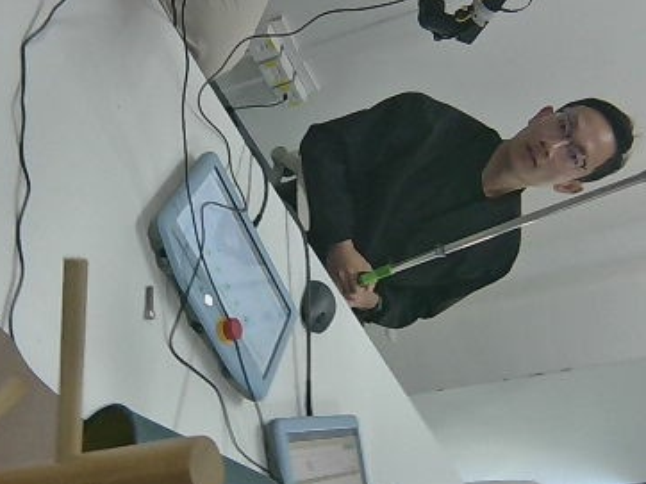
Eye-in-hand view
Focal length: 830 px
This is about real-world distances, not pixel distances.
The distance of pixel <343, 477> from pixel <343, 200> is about 0.7 m.
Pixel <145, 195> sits 1.0 m from the camera.
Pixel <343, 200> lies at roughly 1.9 m from the camera.
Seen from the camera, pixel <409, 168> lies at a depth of 1.9 m.
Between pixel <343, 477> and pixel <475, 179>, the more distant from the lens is pixel <475, 179>.
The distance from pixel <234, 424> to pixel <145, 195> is 0.3 m.
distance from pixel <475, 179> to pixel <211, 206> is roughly 0.9 m
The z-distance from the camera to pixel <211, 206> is 1.1 m.
